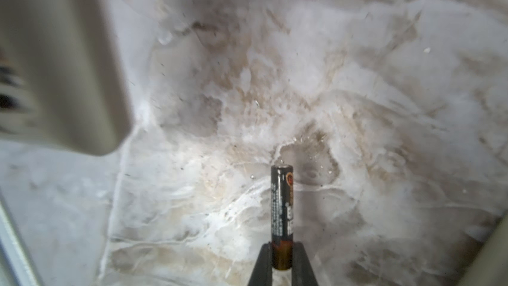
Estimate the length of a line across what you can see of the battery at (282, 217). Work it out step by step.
Actual size ≈ 1.0 cm
Edges: (271, 217), (293, 217)
Apparent size = 293 − 271 = 22 px
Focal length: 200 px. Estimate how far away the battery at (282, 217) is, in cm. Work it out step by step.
Depth = focal length × actual size / apparent size = 200 × 1.0 / 22 = 9.1 cm
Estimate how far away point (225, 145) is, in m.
0.119
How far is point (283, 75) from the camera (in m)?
0.117
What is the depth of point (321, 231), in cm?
11.6
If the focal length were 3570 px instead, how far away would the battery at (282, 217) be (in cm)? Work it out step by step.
Depth = focal length × actual size / apparent size = 3570 × 1.0 / 22 = 162.3 cm
